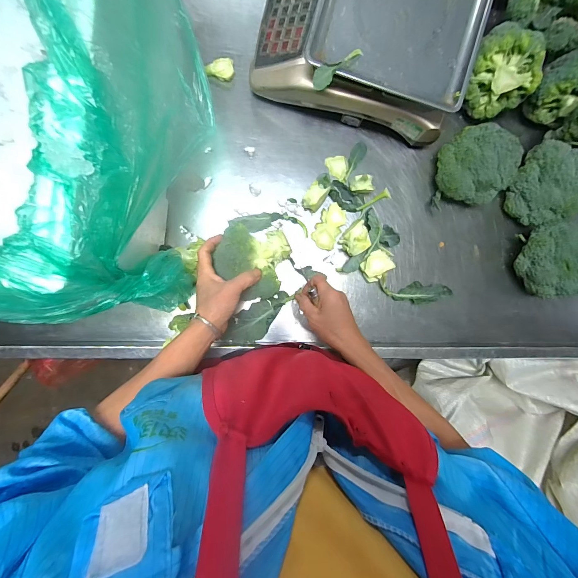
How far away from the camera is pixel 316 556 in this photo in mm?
162

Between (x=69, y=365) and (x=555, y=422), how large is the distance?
1.211 meters

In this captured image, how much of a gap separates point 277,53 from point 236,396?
52.5 cm

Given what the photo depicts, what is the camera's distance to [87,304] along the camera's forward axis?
29.6 cm

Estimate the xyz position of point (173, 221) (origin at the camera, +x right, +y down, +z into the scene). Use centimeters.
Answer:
(-20.5, -12.0, 53.6)

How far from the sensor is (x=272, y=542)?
0.162 m

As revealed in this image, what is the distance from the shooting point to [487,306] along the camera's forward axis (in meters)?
0.589

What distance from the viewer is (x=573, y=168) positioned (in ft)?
1.595

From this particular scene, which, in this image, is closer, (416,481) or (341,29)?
(416,481)

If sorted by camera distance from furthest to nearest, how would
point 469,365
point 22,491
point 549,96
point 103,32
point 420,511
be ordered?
point 469,365, point 549,96, point 103,32, point 22,491, point 420,511

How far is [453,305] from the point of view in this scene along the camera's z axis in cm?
57.4

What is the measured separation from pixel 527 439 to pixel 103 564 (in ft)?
2.891

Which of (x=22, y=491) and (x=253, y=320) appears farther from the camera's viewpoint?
(x=253, y=320)

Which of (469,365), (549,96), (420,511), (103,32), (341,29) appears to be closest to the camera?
(420,511)

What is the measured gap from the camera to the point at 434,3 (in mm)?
452

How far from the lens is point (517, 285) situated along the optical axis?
589 mm

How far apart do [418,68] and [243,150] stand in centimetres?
30.2

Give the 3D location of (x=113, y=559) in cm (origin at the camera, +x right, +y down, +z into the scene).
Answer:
(-8.0, 12.3, 13.7)

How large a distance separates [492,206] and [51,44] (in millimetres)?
674

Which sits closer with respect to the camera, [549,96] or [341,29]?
[341,29]

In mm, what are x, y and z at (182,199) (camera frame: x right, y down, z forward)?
(-189, -158, 534)

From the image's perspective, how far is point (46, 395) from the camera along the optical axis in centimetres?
131.5

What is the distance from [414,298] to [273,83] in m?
0.449
